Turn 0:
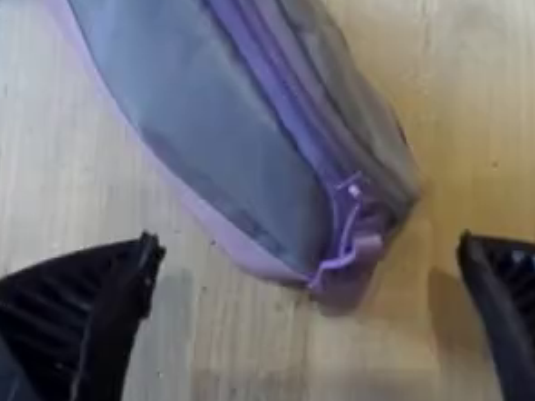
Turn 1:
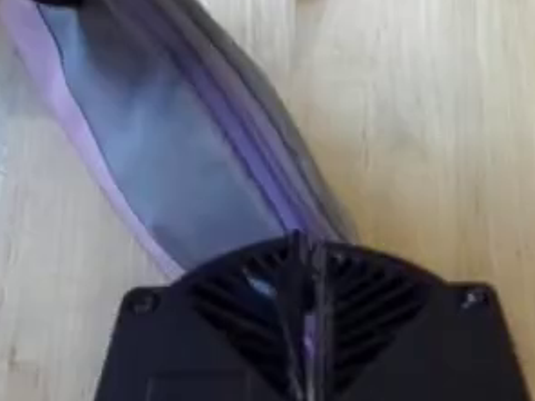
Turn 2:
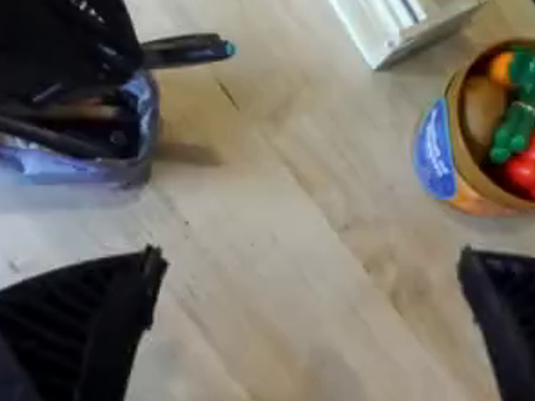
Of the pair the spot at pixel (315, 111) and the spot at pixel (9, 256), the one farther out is the spot at pixel (315, 111).
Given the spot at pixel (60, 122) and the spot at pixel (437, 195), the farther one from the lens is the spot at pixel (437, 195).
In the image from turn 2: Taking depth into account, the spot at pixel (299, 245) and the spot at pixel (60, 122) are 8.1 inches apart.
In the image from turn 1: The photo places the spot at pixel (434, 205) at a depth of 13.7 inches.
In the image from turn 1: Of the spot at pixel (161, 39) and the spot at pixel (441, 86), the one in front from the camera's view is the spot at pixel (161, 39).
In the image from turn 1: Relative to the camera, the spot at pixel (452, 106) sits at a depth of 14.4 inches.
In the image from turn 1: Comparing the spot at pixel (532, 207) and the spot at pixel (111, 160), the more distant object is the spot at pixel (532, 207).
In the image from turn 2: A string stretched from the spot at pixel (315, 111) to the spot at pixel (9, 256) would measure 10.5 inches.
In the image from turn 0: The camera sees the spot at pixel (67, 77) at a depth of 11.0 inches.
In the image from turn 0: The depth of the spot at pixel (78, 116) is 10.9 inches.
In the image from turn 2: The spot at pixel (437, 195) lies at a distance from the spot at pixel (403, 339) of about 5.0 inches.
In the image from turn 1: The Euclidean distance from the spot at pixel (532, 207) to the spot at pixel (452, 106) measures 2.8 inches.
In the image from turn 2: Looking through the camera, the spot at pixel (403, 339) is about 21.5 inches away.
